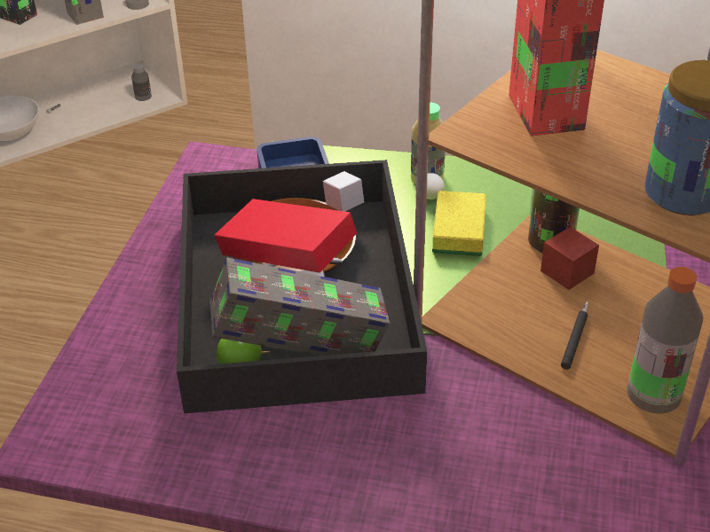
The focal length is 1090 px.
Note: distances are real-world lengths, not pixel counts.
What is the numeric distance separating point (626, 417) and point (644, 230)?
29.5 centimetres

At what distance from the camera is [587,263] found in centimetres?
148.5

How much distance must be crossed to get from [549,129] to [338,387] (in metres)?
0.401

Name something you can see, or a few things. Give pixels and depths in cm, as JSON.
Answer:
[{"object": "block", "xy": [343, 191], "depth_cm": 154.4}, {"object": "box", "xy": [287, 235], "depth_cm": 143.0}]

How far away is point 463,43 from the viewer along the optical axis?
1.933 meters

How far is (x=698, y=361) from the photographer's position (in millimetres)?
1383

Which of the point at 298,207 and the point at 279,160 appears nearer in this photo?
the point at 298,207

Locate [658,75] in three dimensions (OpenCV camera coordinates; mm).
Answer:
(378, -236, 1349)

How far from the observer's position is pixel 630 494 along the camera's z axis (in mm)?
1239

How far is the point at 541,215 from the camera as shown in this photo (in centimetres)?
150.3

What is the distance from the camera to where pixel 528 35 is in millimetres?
1212

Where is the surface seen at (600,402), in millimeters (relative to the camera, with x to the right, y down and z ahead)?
(301, 168, 1332)

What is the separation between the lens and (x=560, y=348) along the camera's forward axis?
1403 mm

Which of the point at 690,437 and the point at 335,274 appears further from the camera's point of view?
the point at 335,274

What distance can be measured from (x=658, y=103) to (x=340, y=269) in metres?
0.490

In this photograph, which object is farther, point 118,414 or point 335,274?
point 335,274

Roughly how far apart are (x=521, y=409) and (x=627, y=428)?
129 mm

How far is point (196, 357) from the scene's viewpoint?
1.405 metres
